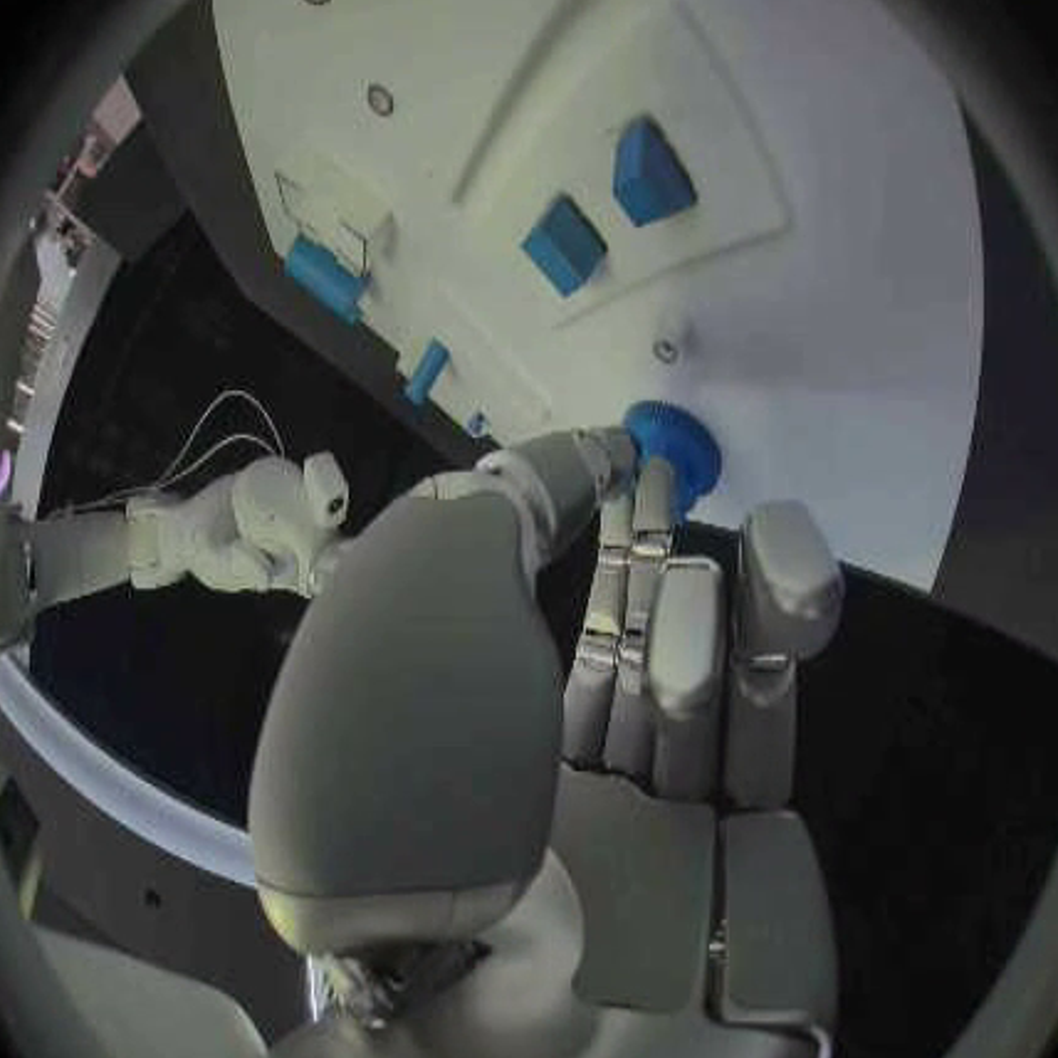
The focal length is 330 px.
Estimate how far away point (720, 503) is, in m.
0.196
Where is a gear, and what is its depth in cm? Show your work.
Location: (671, 448)
Endpoints: (652, 400), (704, 496)
Size in the image = √((704 - 652)² + (496 - 400)²) = 109 px
True size ≈ 5.5 cm
Distance from the camera = focal length × true size / size in the image = 330 × 5.5 / 109 = 16.7 cm
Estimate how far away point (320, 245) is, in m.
0.160
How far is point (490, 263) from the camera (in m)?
0.128
